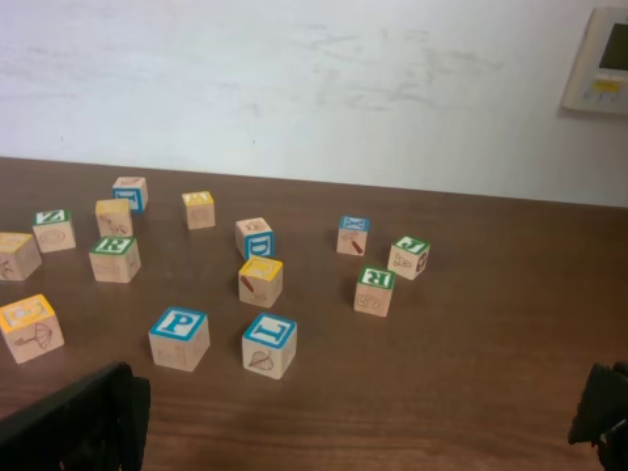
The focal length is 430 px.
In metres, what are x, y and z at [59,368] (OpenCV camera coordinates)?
(-0.178, 0.094, 0.310)

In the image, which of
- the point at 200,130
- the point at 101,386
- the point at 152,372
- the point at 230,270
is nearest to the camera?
the point at 101,386

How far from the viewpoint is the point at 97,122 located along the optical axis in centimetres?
60.8

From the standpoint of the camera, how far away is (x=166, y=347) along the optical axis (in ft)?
0.995

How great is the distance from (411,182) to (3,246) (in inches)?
19.68

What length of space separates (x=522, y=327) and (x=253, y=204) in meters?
0.349

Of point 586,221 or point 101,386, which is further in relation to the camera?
point 586,221

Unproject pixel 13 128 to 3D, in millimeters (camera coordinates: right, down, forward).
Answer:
(-417, -149, 617)

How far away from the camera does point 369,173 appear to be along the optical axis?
63.6 cm

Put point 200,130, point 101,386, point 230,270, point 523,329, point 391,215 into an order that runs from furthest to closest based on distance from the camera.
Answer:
point 200,130 → point 391,215 → point 230,270 → point 523,329 → point 101,386

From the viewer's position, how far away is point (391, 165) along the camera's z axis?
63.0cm

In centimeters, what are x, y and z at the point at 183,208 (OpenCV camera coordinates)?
(-15.8, -3.3, 53.3)

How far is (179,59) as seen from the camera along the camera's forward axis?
56.4 cm

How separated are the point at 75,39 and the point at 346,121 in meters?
0.361

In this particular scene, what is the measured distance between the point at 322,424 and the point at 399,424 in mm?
52

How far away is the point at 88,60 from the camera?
56.7cm

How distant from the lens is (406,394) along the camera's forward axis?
11.94 inches

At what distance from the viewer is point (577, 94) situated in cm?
56.8

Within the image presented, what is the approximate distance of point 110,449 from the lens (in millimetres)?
83

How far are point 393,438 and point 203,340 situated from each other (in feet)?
0.496

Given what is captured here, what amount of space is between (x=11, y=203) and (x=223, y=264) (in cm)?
28.5

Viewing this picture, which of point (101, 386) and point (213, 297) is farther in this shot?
point (213, 297)

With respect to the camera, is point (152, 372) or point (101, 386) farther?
point (152, 372)
